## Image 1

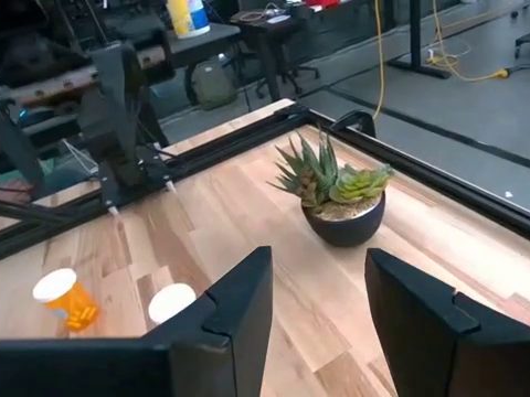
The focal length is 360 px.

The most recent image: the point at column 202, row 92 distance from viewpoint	361 cm
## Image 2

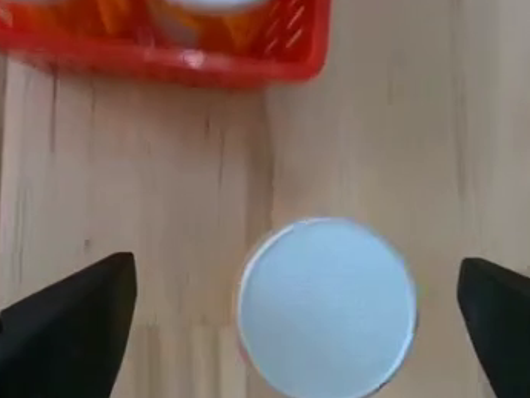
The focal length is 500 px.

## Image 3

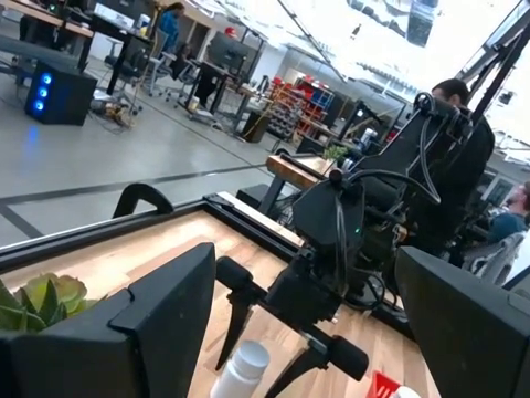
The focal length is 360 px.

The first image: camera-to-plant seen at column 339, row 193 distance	41 cm
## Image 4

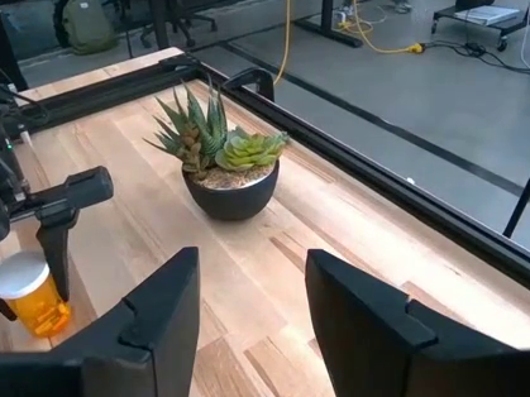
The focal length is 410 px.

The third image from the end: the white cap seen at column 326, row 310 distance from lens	12 cm
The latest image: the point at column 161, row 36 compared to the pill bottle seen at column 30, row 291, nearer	the pill bottle seen at column 30, row 291
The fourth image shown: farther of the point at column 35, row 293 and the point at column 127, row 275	the point at column 127, row 275
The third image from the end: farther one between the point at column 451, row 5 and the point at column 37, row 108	the point at column 451, row 5
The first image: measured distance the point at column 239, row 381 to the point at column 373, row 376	29 cm
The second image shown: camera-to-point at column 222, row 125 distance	19 cm
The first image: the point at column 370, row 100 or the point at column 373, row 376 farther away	the point at column 370, row 100
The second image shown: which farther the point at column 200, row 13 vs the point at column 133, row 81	the point at column 133, row 81
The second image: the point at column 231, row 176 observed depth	19 cm
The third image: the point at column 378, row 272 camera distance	73 cm
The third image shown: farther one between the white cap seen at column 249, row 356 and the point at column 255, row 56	the point at column 255, row 56
